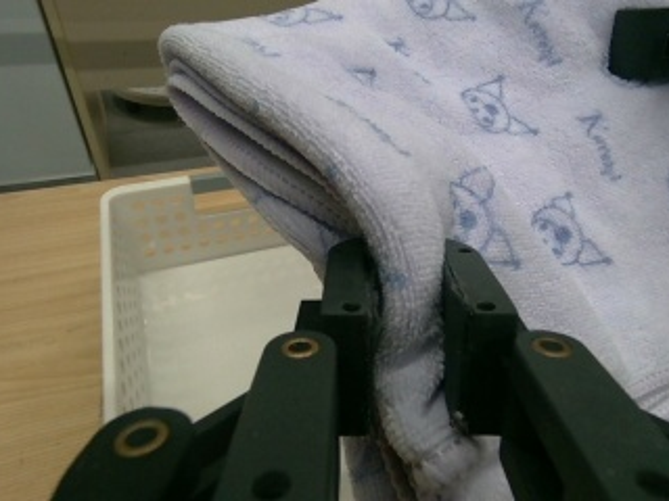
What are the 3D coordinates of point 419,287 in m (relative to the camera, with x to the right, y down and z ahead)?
(0.017, 0.007, 0.090)

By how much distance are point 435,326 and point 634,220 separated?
0.104 metres

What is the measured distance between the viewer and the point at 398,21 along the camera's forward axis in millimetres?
165

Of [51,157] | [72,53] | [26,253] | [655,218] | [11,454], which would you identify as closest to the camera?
[655,218]

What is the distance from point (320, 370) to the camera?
2.56 inches

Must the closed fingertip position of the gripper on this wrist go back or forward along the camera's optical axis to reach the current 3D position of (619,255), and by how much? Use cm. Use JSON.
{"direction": "forward", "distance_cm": 3.0}

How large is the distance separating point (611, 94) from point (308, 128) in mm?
138

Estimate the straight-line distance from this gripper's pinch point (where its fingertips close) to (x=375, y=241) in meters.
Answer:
0.025

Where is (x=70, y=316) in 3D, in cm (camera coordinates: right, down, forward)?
(-20.7, 5.2, 36.3)

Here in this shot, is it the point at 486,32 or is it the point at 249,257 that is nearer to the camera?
the point at 486,32

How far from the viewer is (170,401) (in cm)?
31.2

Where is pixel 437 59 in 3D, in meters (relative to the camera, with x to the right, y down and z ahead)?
(0.038, -0.070, 0.164)

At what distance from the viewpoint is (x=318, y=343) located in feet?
0.234

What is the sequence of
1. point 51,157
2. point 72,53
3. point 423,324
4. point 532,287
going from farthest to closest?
point 51,157 > point 72,53 > point 532,287 > point 423,324

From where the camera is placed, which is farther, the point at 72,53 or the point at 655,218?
the point at 72,53

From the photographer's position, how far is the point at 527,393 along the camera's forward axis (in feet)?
0.213

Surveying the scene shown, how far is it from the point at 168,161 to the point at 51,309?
132.9cm

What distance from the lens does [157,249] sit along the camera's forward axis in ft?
1.276

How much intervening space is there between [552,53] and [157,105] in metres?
1.836

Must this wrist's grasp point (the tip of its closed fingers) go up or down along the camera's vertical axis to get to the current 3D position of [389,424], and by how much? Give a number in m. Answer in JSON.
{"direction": "down", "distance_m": 0.026}

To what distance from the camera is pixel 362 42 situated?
0.150 meters

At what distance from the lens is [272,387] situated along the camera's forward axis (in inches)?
2.44

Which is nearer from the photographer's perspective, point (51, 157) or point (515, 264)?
point (515, 264)

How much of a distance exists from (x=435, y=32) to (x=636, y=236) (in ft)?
0.335

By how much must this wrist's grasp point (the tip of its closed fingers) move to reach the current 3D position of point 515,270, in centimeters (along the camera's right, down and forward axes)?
(3.4, -0.2, 0.7)

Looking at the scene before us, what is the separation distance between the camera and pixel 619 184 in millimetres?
156

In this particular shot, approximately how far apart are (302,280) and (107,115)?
1.726m
